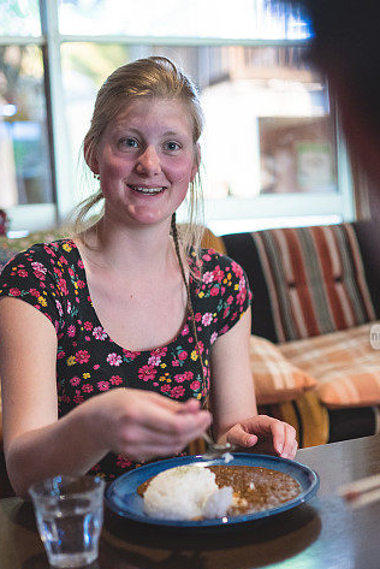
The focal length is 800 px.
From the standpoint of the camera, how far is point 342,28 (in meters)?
0.29

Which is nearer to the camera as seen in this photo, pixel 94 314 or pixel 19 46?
pixel 94 314

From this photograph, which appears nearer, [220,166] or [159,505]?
[159,505]

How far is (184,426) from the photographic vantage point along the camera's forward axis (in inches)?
30.5

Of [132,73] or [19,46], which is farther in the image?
[19,46]

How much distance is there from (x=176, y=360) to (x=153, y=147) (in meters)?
0.40

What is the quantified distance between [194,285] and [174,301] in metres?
0.05

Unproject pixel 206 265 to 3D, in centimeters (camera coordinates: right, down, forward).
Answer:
(3, -4, 167)

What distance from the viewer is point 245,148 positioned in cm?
375

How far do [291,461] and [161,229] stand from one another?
0.60 metres

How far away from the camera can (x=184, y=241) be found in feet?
5.52

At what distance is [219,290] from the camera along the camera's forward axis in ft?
5.35

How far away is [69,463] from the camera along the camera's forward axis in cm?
101

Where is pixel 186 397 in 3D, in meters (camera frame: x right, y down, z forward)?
(-0.01, 0.22, 1.53)

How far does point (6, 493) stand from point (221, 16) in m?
2.41

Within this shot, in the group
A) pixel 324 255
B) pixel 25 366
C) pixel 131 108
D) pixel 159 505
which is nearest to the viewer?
pixel 159 505

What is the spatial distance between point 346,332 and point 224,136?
1135mm

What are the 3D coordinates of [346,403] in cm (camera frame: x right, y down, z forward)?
(46, 35, 234)

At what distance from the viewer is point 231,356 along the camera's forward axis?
5.34ft

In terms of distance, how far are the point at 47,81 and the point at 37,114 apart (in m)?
0.14

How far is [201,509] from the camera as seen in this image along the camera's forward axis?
952mm

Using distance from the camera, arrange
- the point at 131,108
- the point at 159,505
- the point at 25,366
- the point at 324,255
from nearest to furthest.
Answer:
the point at 159,505
the point at 25,366
the point at 131,108
the point at 324,255

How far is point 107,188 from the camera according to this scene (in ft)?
4.96
